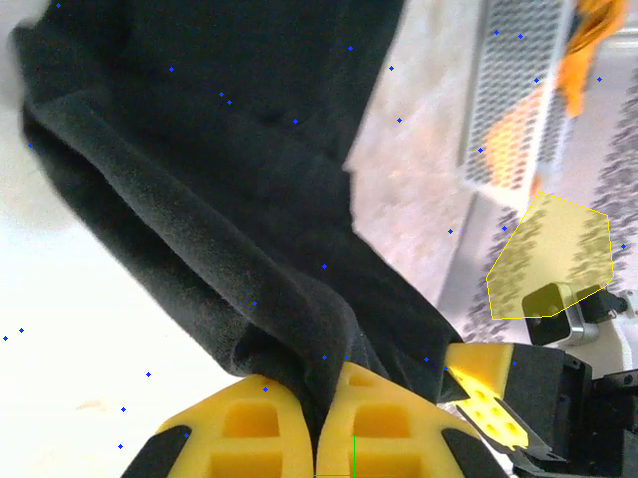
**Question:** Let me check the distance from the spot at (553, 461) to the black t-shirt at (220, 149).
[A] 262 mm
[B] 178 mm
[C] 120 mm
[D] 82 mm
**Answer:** [A]

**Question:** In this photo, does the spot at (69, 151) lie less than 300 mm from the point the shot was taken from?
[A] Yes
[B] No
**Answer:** [A]

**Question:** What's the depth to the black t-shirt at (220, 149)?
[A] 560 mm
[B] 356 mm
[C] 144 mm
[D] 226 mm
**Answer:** [D]

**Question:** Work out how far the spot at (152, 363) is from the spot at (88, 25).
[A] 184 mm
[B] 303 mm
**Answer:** [A]

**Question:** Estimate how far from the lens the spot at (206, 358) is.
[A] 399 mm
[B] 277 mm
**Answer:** [B]

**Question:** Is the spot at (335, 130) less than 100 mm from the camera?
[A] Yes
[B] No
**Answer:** [B]

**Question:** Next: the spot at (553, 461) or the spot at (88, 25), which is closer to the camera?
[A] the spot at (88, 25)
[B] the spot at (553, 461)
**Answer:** [A]

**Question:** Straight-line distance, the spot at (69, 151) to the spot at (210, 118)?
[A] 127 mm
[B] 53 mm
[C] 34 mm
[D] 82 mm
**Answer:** [D]

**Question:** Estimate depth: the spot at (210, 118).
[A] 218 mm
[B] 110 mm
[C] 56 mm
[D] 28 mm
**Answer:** [A]

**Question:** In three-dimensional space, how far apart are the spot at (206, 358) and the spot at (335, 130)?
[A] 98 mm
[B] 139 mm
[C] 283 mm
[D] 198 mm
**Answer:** [D]

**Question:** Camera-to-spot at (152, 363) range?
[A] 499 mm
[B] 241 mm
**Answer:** [B]

